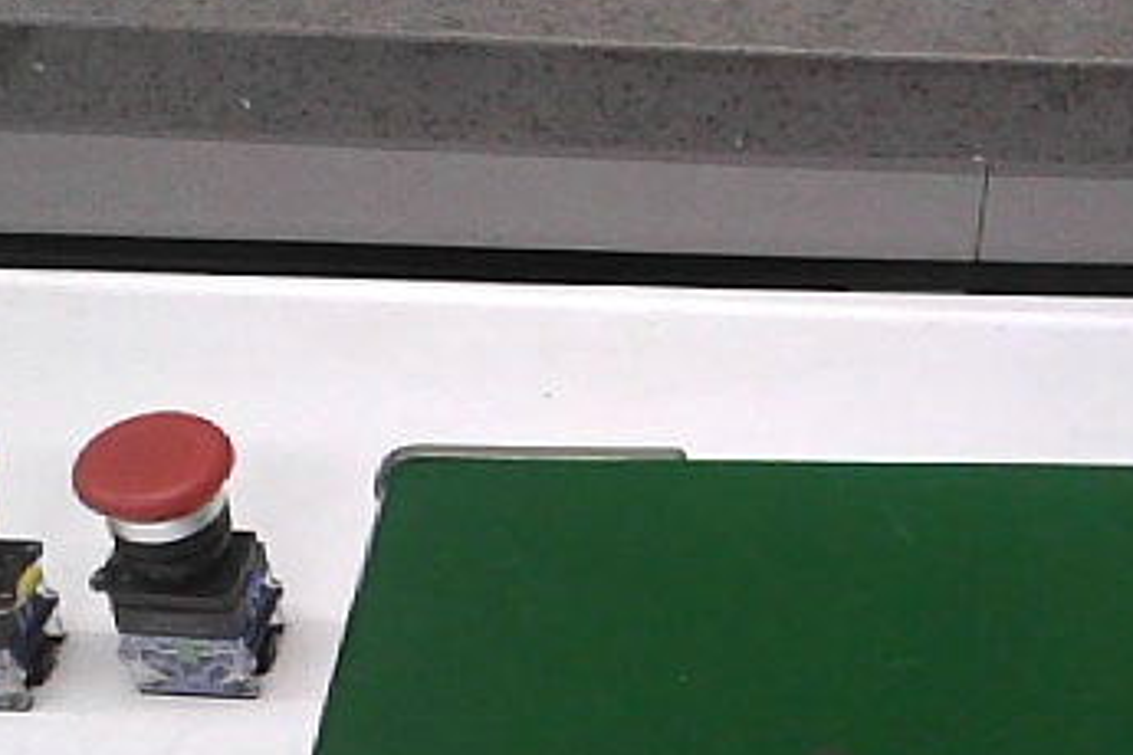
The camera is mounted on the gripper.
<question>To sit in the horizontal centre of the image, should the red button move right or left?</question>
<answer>Right</answer>
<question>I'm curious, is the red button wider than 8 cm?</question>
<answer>No</answer>
